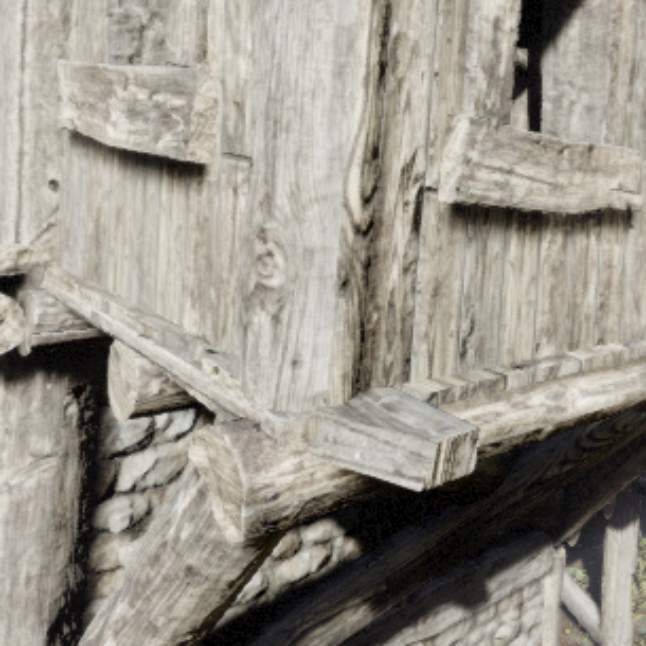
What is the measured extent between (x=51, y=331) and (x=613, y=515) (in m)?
7.78

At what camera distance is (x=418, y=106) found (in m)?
2.20

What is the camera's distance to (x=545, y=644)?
732 centimetres

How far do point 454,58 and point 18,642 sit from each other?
3.61m

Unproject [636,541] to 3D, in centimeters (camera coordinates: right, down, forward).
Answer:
(416, 288, 884)

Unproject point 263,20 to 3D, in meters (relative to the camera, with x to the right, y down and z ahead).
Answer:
(-0.18, -0.93, 2.03)

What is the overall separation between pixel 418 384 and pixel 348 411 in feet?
1.29

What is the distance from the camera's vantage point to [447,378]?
2485mm

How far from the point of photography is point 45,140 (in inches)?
141

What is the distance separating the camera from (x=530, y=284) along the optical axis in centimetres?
273

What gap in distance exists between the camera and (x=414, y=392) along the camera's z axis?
230 cm

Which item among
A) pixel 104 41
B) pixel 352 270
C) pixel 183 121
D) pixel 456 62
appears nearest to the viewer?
pixel 352 270

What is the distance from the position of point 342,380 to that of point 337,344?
0.12 metres

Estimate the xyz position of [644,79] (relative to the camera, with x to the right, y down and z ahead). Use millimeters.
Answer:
(1567, -1185, 2966)

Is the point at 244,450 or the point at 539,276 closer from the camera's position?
the point at 244,450

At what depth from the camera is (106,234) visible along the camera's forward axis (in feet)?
10.7

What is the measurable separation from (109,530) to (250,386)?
253 cm

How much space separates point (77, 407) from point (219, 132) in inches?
80.0

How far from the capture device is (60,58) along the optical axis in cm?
351

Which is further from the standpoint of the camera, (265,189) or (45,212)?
(45,212)

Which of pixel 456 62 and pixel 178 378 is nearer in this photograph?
pixel 456 62

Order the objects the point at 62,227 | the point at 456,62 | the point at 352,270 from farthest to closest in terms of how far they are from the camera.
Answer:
the point at 62,227
the point at 456,62
the point at 352,270

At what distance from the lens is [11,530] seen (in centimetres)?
394
